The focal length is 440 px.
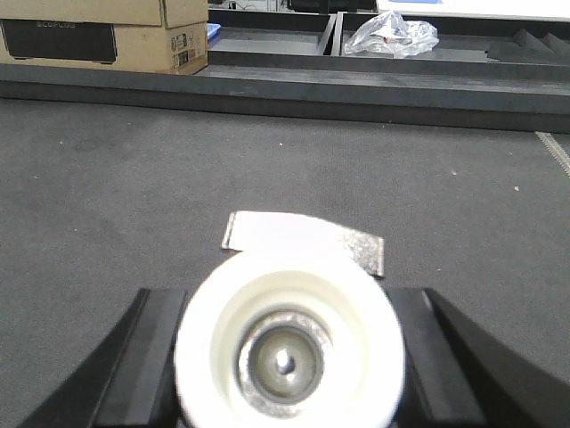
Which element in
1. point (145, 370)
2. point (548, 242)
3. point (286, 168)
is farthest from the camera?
point (286, 168)

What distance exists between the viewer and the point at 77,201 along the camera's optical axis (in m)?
0.69

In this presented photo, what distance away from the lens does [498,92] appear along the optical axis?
861mm

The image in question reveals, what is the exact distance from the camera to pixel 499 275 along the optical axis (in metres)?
0.56

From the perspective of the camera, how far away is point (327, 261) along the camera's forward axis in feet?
0.34

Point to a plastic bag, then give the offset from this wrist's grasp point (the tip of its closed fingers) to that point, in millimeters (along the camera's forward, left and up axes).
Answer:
[392,36], offset (1417, -373, 597)

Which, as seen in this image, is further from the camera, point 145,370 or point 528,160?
point 528,160

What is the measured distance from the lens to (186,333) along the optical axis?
89 millimetres

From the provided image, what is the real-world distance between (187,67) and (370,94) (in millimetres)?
431

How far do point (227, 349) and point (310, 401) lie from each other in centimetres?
2.0

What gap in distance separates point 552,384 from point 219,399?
0.06 m

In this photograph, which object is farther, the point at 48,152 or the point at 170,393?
the point at 48,152

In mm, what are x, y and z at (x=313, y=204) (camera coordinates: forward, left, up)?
(692, -46, -6)

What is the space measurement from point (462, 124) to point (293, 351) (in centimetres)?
89.8

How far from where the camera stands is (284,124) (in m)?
0.93

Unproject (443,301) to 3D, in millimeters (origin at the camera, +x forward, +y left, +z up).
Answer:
(111, -40, -25)

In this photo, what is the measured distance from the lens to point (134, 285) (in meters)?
0.55

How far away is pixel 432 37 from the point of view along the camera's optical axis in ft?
5.04
